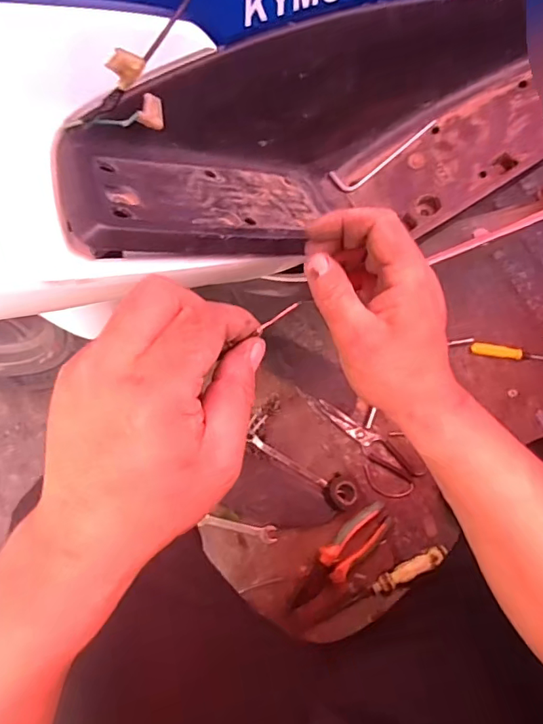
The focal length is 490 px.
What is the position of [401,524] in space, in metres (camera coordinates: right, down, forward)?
(0.213, 0.267, 0.808)

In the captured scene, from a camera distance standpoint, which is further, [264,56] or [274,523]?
[274,523]

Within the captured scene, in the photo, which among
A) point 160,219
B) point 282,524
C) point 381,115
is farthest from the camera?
point 282,524

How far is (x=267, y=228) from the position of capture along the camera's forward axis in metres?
0.37

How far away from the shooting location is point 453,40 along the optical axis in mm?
478

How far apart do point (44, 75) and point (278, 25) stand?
0.596ft

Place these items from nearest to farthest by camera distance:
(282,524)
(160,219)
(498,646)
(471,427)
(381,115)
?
(160,219), (471,427), (498,646), (381,115), (282,524)

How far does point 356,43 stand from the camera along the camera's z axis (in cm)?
41.9

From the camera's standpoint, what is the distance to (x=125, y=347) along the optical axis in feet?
0.72

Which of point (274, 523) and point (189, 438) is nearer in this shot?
point (189, 438)

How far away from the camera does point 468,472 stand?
12.63 inches

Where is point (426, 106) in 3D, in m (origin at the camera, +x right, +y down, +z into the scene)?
(0.169, -0.278, 0.536)

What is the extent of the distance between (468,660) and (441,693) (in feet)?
0.13

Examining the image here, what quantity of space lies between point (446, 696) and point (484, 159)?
1.718 feet

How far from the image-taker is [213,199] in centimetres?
35.1

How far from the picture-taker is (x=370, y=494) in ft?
2.67

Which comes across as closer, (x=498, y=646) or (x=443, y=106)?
(x=498, y=646)

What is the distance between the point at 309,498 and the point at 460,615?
0.37 metres

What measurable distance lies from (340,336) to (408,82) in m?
0.34

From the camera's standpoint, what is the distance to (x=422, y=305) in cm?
30.4

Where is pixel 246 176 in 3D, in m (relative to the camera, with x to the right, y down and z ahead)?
(-0.021, -0.157, 0.415)

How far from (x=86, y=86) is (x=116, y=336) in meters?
0.17

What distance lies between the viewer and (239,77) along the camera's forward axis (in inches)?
14.38
